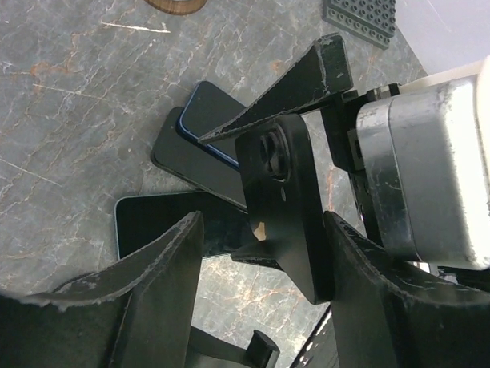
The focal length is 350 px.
my fingertips and the wooden disc at pixel (x=179, y=7), less than 79 cm apart? (yes/no)

yes

Measure how far the phone at pixel (x=146, y=213) is from the gripper's fingertips.

22.0 cm

